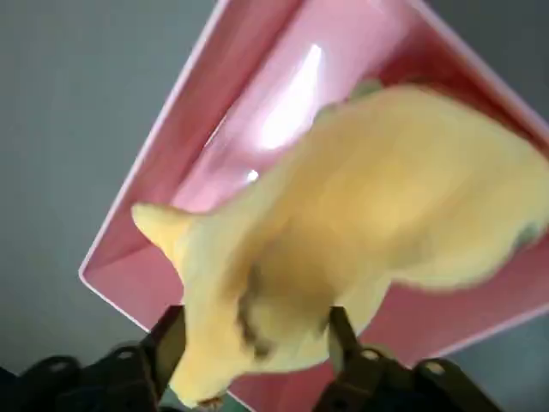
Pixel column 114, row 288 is 87 mm above the table.
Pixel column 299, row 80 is 0 mm above the table.
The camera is 273 mm above the table.
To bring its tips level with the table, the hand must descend 167 mm.
